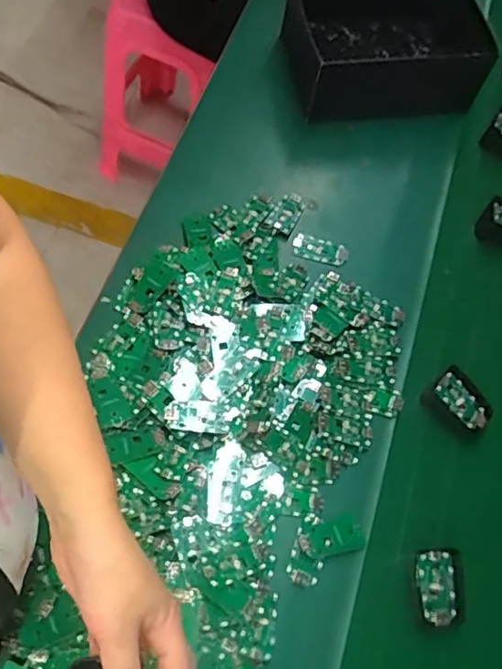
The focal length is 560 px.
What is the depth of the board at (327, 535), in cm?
53.1
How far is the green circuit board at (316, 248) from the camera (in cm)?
67.4
